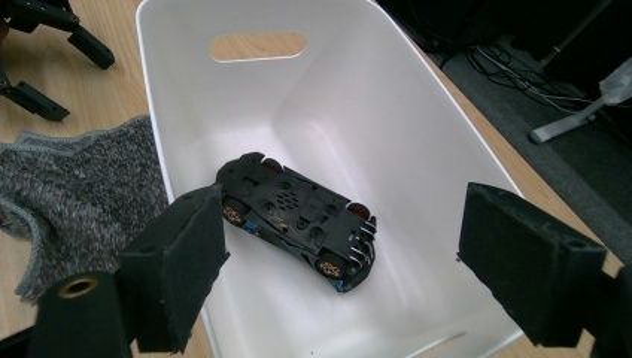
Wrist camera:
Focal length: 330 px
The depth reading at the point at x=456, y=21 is 164.4 cm.
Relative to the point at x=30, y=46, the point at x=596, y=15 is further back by 141.0 cm.
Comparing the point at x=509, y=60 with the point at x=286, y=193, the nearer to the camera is the point at x=286, y=193.
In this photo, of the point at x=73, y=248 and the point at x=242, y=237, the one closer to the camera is the point at x=73, y=248.
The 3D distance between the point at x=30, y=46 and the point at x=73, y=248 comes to 26.1 cm.
